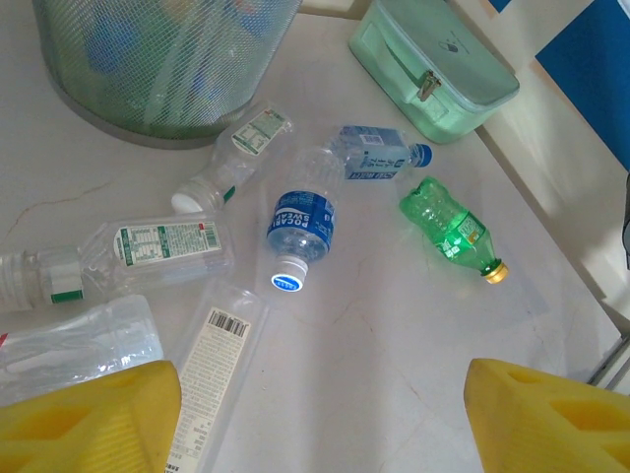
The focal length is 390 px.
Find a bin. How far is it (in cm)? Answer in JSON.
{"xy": [148, 69], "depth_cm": 31.5}
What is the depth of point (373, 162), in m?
0.47
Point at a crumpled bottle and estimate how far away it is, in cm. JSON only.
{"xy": [80, 340], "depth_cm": 24.2}
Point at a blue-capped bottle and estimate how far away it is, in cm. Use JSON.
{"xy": [376, 156], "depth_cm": 47.0}
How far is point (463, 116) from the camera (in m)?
0.59
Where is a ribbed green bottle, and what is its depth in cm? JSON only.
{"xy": [445, 222], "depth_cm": 48.6}
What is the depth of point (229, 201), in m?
0.41
